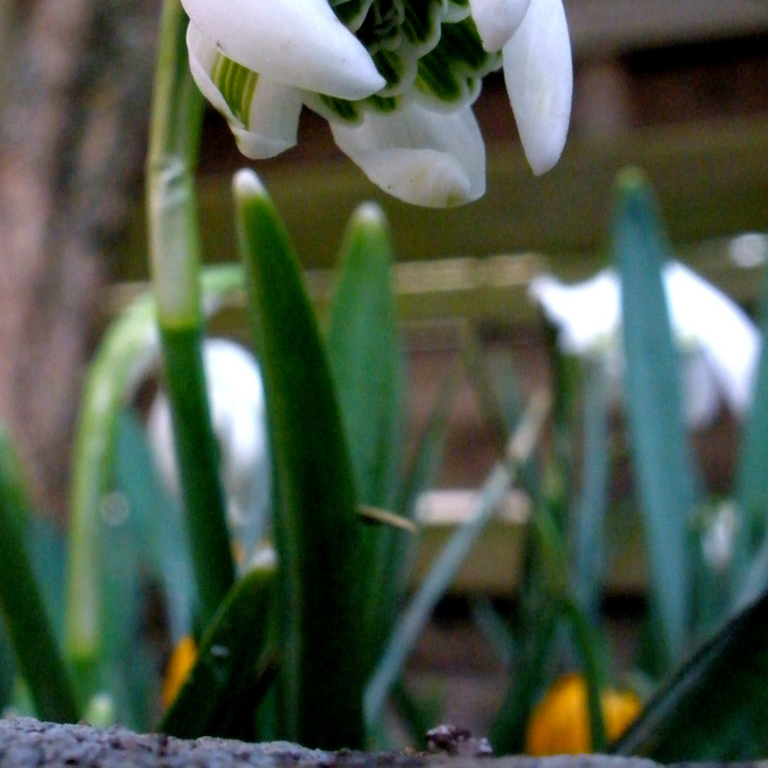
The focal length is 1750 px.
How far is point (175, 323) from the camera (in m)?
0.14
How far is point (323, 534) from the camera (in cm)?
13.0
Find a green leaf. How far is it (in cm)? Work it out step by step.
Position in the image: (302, 490)
Opposite edges: (253, 175), (336, 745)
Size in the image = √((336 − 253)² + (745 − 175)²) = 576 px
Real size ≈ 4.3 cm
Distance from the camera = focal length × real size / size in the image = 1750 × 4.3 / 576 = 13.1 cm
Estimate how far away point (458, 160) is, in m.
0.13
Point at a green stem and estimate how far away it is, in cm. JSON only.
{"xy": [177, 172], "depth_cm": 14.1}
